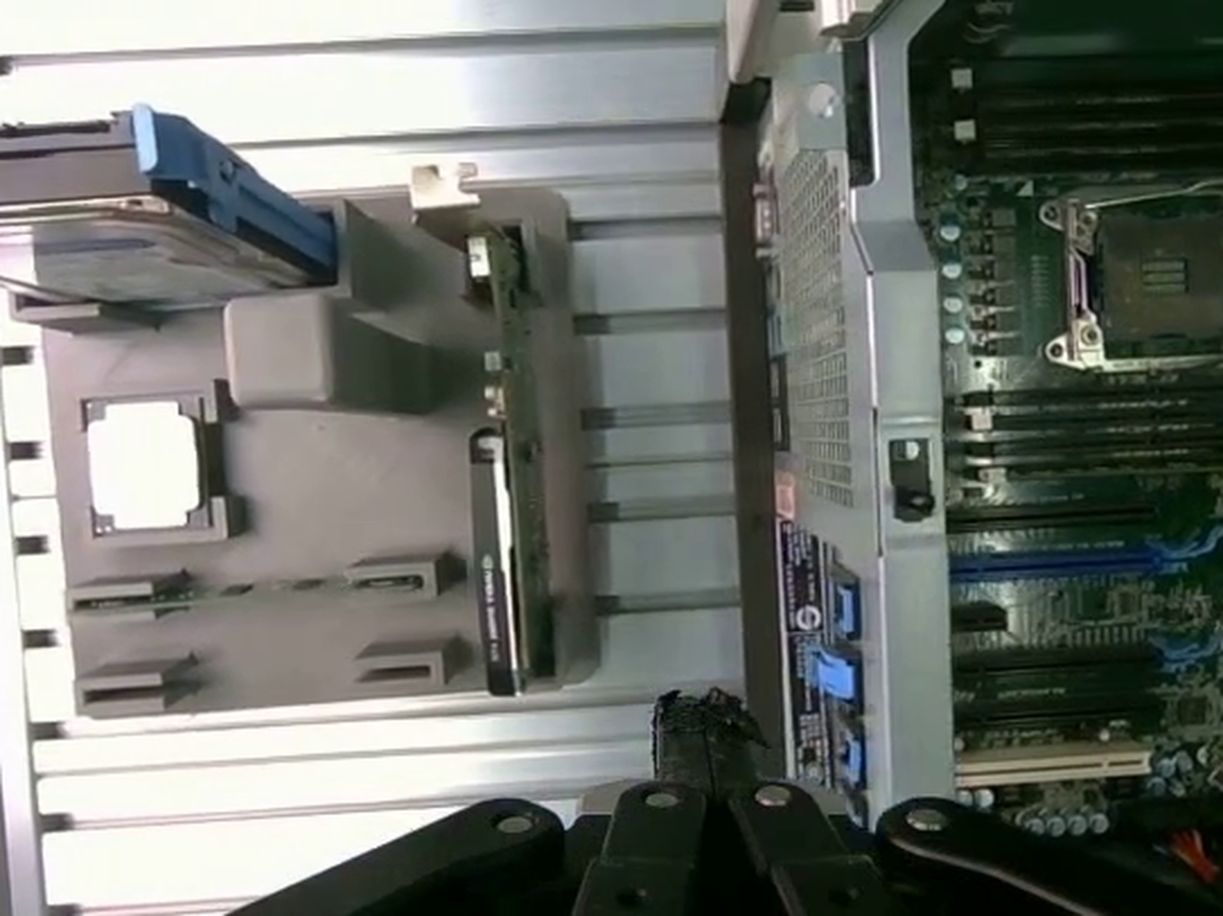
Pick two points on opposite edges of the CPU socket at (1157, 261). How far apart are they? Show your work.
Real size ≈ 7.1 cm
Opposite edges: (1155, 195), (1161, 368)
Size in pixels = √((1161 - 1155)² + (368 - 195)²) = 173 px
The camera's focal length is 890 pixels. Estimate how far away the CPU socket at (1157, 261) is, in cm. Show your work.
Distance = focal length · real size / size in pixels = 890 · 7.1 / 173 = 36.5 cm
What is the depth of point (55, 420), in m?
0.362
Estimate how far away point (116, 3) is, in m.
0.366
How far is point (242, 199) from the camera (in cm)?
25.5
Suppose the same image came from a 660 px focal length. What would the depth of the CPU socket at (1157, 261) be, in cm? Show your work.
Distance = focal length · real size / size in pixels = 660 · 7.1 / 173 = 27.1 cm
